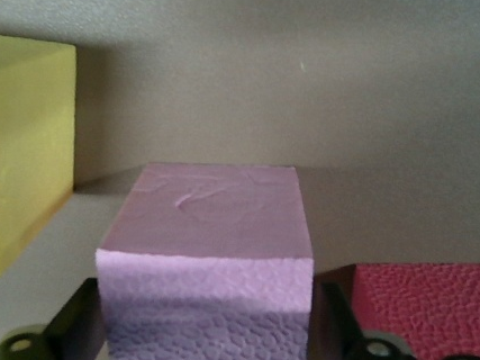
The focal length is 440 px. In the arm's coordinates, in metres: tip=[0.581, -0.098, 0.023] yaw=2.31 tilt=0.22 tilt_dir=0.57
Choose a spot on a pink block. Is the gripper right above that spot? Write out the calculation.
Pink block: at (205, 321)
Where the gripper would land: (212, 310)
Gap right in the image ~ 0.002 m
Gap up in the image ~ 0.025 m, after correcting for the viewing angle (in raw pixels, the point is below the landing spot)
Image right, in the arm's axes = (cos(yaw), sin(yaw)) = (cos(2.31), sin(2.31)) = (-0.674, 0.739)
Image up, in the arm's axes = (-sin(yaw), cos(yaw)) = (-0.739, -0.674)
Move = gap right * image right + gap up * image up = 0.002 * (-0.674, 0.739) + 0.025 * (-0.739, -0.674) = (-0.020, -0.015) m
Goal = tip + move = (0.581, -0.098) + (-0.020, -0.015) = (0.561, -0.113) m
Length of the move = sqrt((-0.020)**2 + (-0.015)**2) = 0.025 m
Lined up (within 0.02 m)? 0.025 >= 0.02, so no
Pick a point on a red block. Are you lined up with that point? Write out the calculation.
Red block: at (461, 321)
Where the gripper would land: (212, 310)
Gap right in the image ~ 0.091 m
Gap up in the image ~ 0.000 m
Image right, in the arm's axes = (cos(yaw), sin(yaw)) = (cos(2.31), sin(2.31)) = (-0.674, 0.739)
Image up, in the arm's axes = (-sin(yaw), cos(yaw)) = (-0.739, -0.674)
Move = gap right * image right + gap up * image up = 0.091 * (-0.674, 0.739) + 0.000 * (-0.739, -0.674) = (-0.061, 0.067) m
Goal = tip + move = (0.581, -0.098) + (-0.061, 0.067) = (0.520, -0.031) m
Length of the move = sqrt((-0.061)**2 + 0.067**2) = 0.091 m
Lined up (within 0.02 m)? 0.091 >= 0.02, so no
